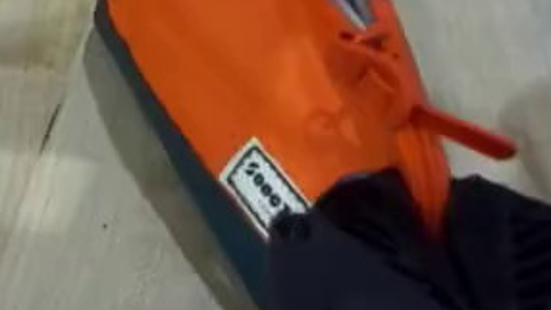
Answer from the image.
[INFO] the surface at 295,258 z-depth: 15.1 cm.
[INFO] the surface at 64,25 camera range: 33.9 cm.
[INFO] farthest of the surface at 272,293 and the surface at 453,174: The surface at 453,174.
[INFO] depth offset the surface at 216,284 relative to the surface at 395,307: 12.0 cm.
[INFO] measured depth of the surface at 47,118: 30.2 cm.
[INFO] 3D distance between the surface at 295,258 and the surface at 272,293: 1.1 cm.
